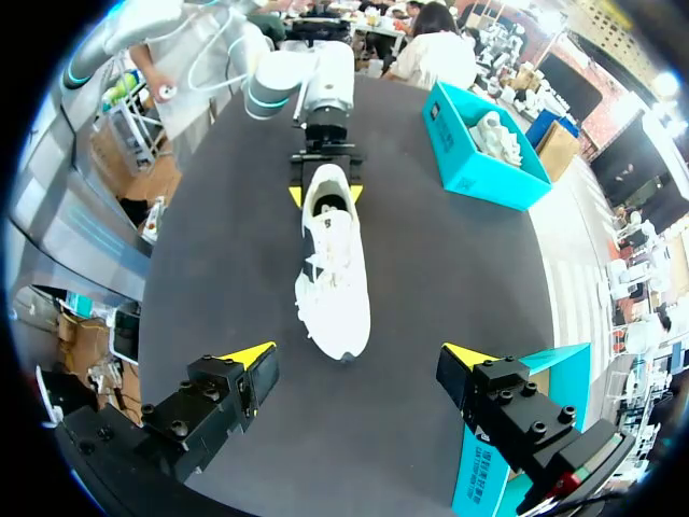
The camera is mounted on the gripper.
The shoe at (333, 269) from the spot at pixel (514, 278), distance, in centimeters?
Approximately 44 cm.

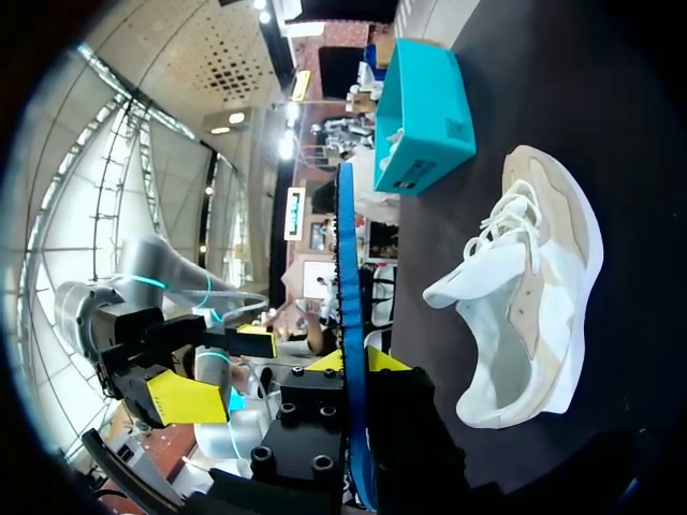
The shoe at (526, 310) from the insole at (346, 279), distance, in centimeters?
Approximately 13 cm.

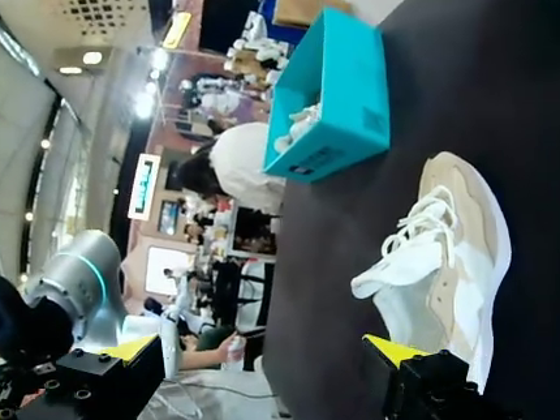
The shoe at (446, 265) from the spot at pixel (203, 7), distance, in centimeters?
Approximately 657 cm.

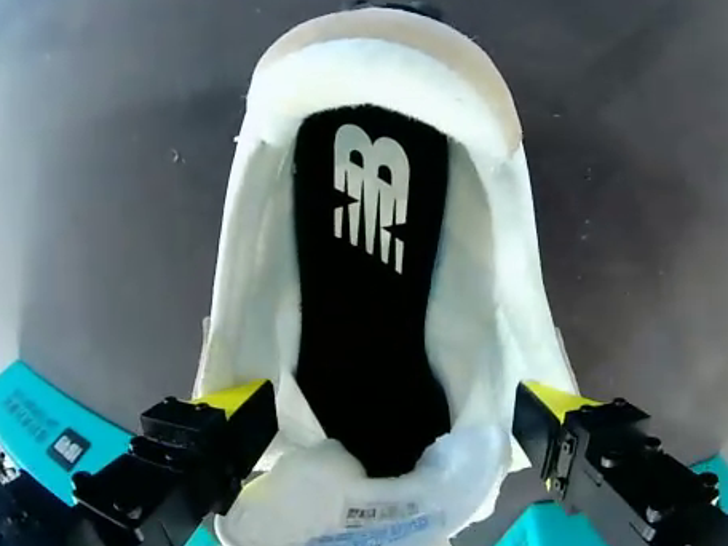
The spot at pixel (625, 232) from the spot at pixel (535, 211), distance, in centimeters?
Approximately 6 cm.

